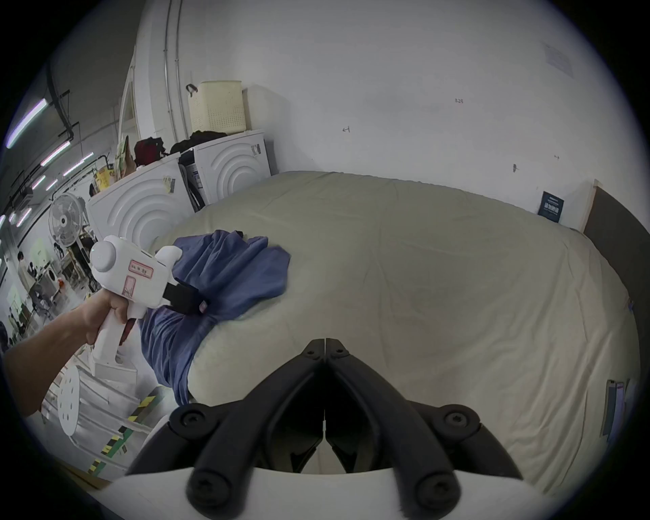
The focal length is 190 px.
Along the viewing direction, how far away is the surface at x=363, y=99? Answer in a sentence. From where the picture was taken, the surface at x=363, y=99 is about 84 cm away.
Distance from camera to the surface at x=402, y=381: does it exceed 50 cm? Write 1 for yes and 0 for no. 0
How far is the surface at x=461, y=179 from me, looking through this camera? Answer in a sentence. The estimated depth of the surface at x=461, y=179 from the camera is 81 cm.
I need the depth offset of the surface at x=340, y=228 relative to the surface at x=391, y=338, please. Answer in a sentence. The surface at x=340, y=228 is more remote from the camera than the surface at x=391, y=338 by 26 cm.
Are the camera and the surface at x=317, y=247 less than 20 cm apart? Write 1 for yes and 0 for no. 0
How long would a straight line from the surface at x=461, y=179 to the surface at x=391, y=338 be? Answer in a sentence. Measured point to point, the surface at x=461, y=179 and the surface at x=391, y=338 are 101 cm apart.
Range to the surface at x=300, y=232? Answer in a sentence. The camera is separated from the surface at x=300, y=232 by 52 cm.
